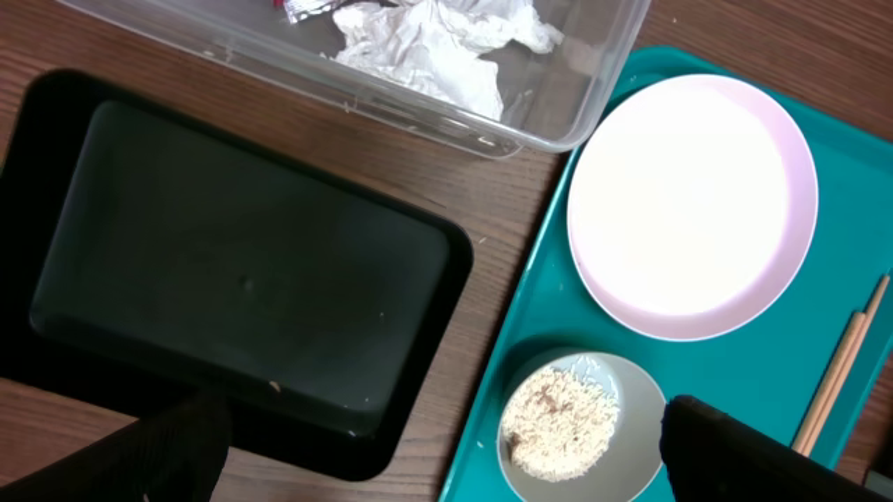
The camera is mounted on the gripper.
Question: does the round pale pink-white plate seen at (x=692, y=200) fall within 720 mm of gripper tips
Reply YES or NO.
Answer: YES.

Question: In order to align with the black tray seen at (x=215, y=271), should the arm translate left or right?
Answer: Left.

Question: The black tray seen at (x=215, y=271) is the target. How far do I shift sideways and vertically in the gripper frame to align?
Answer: Left 15.9 cm / down 7.5 cm.

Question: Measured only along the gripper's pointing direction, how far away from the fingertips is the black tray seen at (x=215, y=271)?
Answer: ~20.1 cm.

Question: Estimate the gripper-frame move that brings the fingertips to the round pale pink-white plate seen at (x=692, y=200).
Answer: Right 18.0 cm / down 3.9 cm / forward 24.5 cm.

